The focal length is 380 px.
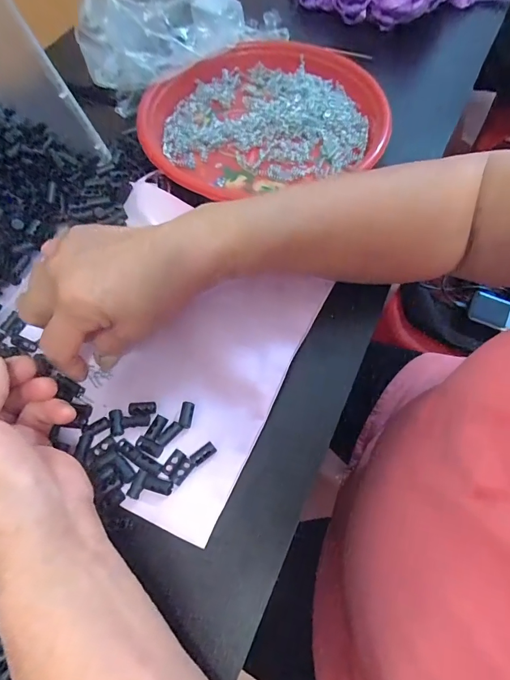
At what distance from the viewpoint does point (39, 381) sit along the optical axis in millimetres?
255

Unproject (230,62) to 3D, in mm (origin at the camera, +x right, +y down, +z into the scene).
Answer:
(-24, -305, 449)

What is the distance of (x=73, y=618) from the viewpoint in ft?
0.565

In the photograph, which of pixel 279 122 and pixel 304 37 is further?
pixel 304 37

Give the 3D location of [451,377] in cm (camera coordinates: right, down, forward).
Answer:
(14.6, 2.9, 27.0)

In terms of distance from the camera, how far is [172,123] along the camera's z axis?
414mm

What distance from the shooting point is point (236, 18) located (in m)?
0.427

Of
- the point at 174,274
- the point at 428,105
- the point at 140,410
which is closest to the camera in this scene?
the point at 174,274

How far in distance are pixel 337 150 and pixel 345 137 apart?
0.021 m

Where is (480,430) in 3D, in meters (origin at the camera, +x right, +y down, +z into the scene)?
(0.133, 0.054, 0.211)

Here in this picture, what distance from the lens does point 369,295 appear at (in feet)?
0.997

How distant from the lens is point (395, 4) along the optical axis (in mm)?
458

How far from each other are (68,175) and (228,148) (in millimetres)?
151

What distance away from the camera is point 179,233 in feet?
0.845

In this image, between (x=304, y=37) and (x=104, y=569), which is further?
(x=304, y=37)

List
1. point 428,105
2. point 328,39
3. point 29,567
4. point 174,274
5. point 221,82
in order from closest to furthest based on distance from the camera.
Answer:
1. point 29,567
2. point 174,274
3. point 221,82
4. point 328,39
5. point 428,105

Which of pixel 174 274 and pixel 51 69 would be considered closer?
pixel 174 274

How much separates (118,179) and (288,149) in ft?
0.543

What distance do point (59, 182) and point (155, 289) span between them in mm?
197

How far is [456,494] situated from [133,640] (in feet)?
0.600

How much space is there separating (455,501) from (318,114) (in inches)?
14.87

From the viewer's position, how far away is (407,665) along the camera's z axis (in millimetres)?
186

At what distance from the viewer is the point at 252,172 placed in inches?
14.95
